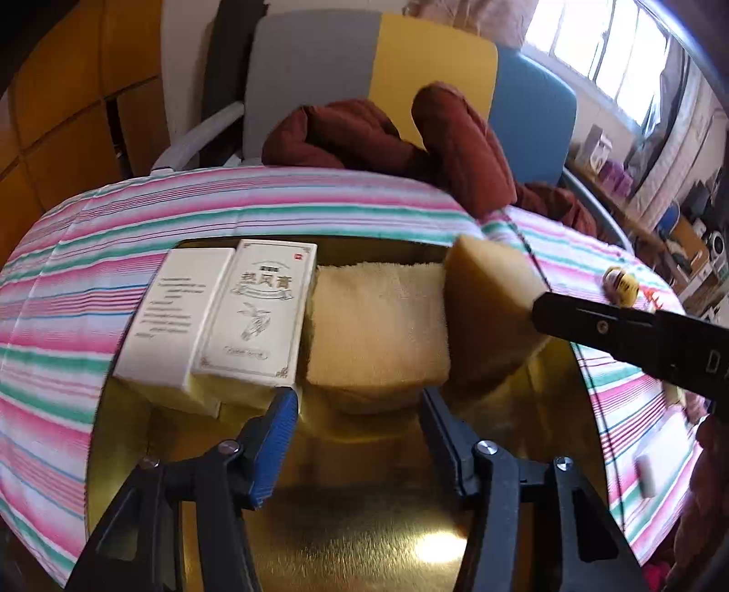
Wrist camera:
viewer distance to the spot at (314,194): 296 millimeters
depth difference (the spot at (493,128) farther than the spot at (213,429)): 519 millimeters
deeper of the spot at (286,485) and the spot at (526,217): the spot at (526,217)
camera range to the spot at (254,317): 133 millimeters
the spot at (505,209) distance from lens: 349 millimeters
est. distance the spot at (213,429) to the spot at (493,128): 984 millimeters
